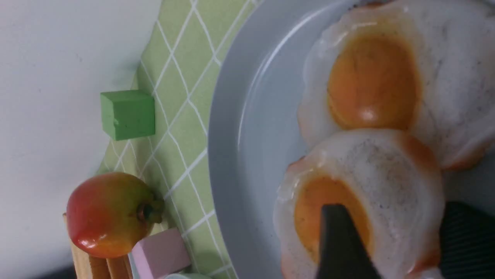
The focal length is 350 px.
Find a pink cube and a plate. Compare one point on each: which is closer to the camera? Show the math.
Pink cube: pixel (160, 255), depth ≈ 29.5 cm
Plate: pixel (255, 140), depth ≈ 19.6 cm
Compare the depths: 19.6 < 29.5
Answer: plate
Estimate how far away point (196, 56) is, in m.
0.232
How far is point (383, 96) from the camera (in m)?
0.119
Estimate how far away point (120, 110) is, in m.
0.295
